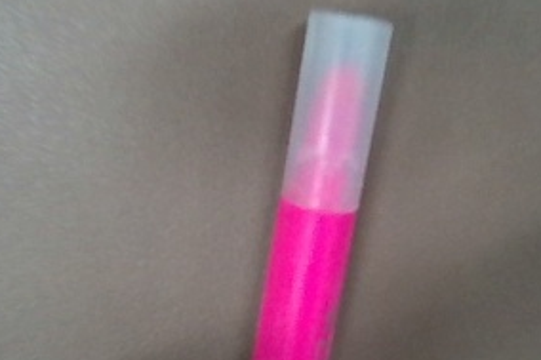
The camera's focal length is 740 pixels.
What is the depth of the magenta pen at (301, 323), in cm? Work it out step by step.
Actual span ≈ 1.5 cm
Endpoints: (258, 316), (335, 329)
Span in the image = √((335 - 258)² + (329 - 316)²) = 78 px
Distance = focal length · actual span / span in the image = 740 · 1.5 / 78 = 14.2 cm
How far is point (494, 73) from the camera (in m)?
0.14
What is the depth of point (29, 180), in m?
0.15
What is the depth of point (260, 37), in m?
0.14
